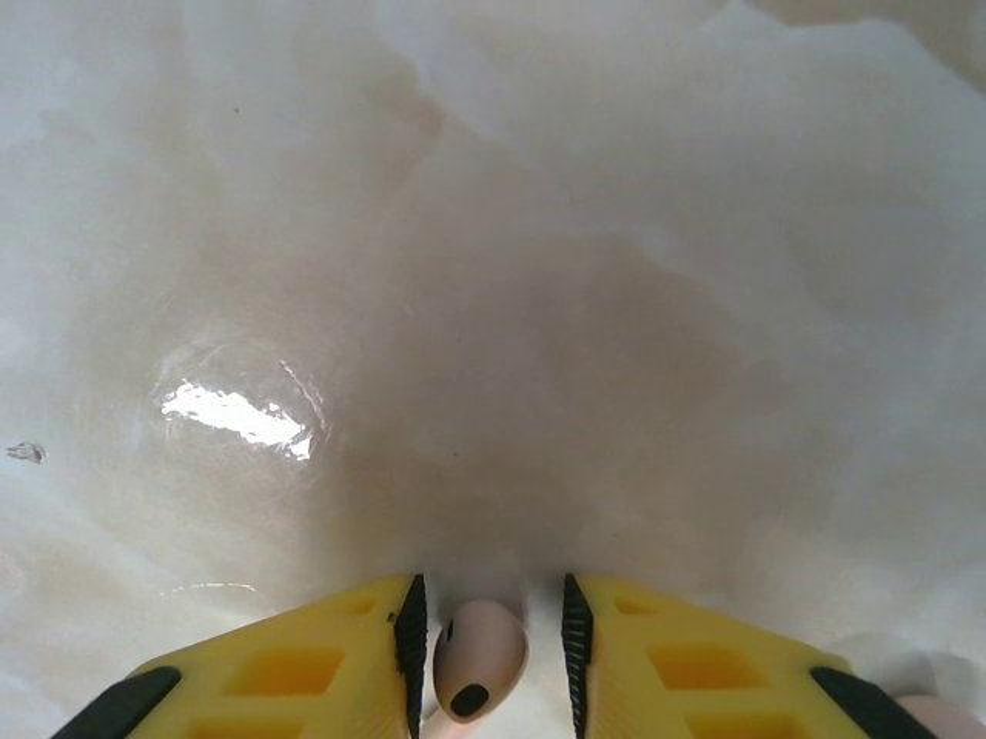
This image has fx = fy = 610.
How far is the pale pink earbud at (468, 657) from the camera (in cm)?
8.7
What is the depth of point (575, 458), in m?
0.085
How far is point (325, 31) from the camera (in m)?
0.069
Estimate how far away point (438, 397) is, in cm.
8.2
